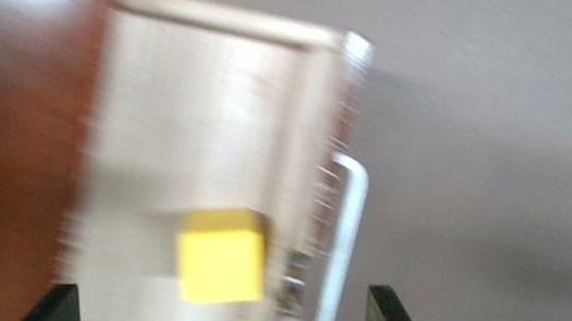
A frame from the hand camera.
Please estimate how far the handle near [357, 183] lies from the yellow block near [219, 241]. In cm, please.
About 23.1 centimeters, straight-line.
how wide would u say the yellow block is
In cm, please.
Approximately 5.4 centimeters.
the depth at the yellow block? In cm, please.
30.1 centimeters.
